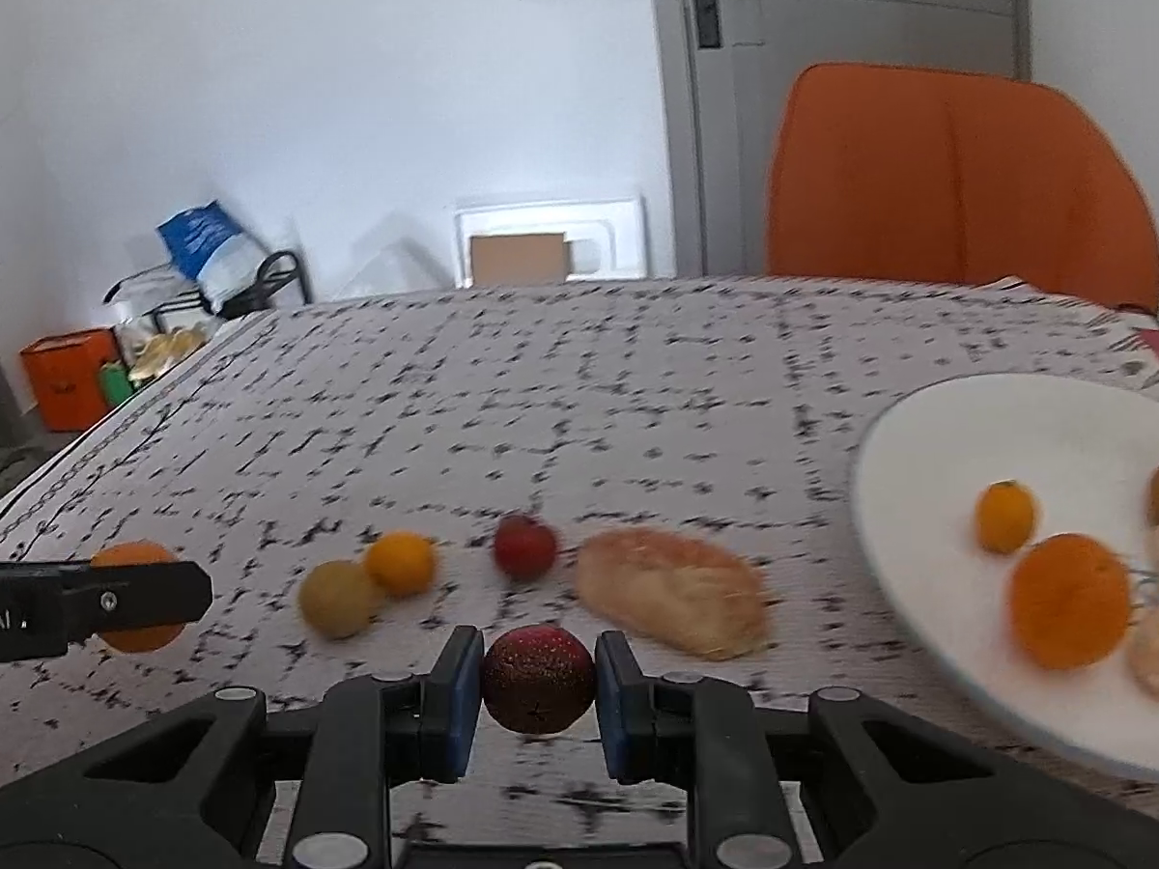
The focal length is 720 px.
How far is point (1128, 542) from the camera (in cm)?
21.3
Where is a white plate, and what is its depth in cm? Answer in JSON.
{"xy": [1089, 447], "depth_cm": 24.2}
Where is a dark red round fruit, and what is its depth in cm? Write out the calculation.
Location: (536, 673)
Edges: (538, 626), (538, 735)
Apparent span = 735 - 626 = 109 px
True span ≈ 1.9 cm
Distance from the camera = focal length * true span / apparent span = 720 * 1.9 / 109 = 12.6 cm
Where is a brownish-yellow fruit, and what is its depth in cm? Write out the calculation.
Location: (338, 600)
Edges: (315, 567), (360, 631)
Apparent span = sqrt((360 - 315)^2 + (631 - 567)^2) = 78 px
True span ≈ 2.7 cm
Distance from the camera = focal length * true span / apparent span = 720 * 2.7 / 78 = 24.9 cm
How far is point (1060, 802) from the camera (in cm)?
5.4
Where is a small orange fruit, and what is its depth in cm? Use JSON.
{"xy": [1067, 600], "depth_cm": 16.7}
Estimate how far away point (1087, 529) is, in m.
0.224
